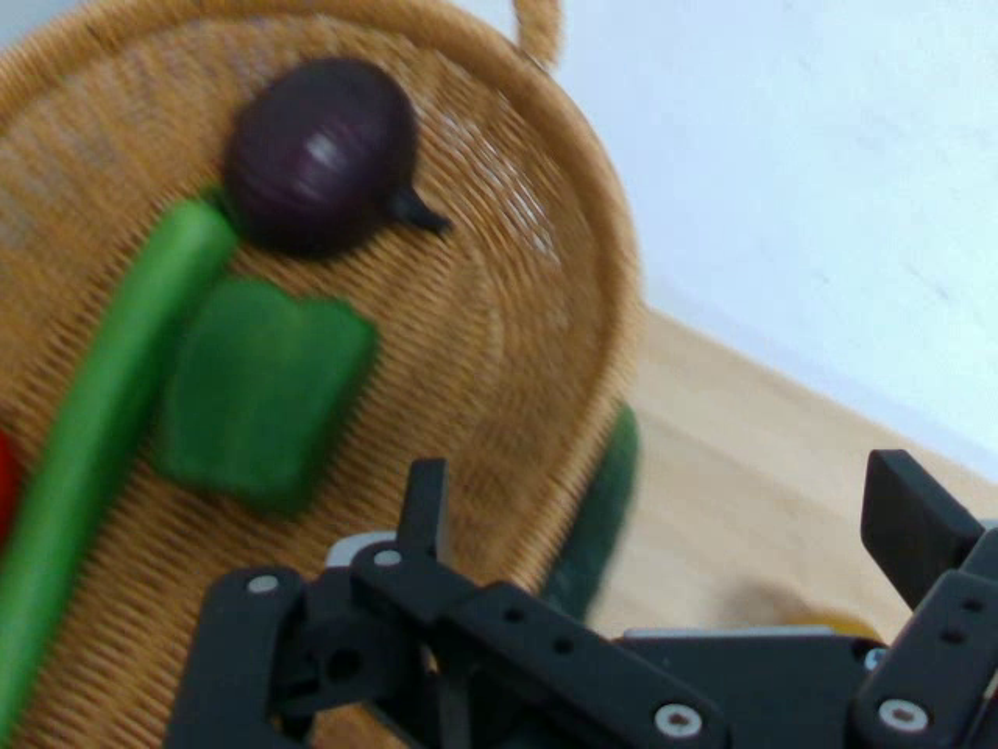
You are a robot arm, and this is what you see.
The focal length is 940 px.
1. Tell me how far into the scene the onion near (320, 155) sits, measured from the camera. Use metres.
Depth: 0.334m.
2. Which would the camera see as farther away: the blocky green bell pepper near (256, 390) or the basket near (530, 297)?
I think the basket.
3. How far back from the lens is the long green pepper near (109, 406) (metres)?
Depth: 0.346m.
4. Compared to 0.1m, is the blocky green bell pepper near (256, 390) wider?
No.
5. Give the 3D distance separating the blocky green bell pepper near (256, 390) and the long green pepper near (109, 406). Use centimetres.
Best guess: 7.0cm.
